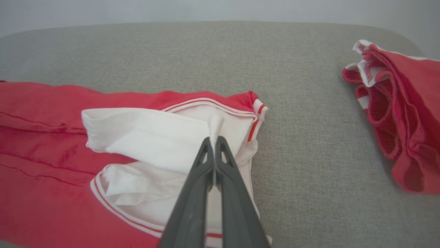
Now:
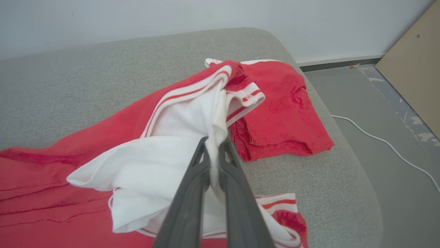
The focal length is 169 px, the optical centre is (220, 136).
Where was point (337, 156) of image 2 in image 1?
out of view
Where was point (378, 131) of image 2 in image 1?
out of view
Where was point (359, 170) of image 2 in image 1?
out of view
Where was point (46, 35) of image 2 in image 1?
[156, 13]
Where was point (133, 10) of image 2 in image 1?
out of view
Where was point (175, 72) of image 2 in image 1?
[295, 56]
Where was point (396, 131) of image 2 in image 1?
out of view
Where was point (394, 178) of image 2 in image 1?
out of view
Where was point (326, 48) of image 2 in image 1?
out of view
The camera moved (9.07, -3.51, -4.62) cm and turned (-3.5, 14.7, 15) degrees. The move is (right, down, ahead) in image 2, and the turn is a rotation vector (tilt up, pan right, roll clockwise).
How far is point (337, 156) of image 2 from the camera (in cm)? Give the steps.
In image 1: out of view, so can't triangulate
Depth ≈ 24.1 cm
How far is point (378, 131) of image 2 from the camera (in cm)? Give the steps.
In image 1: out of view, so can't triangulate
Depth ≈ 64.7 cm
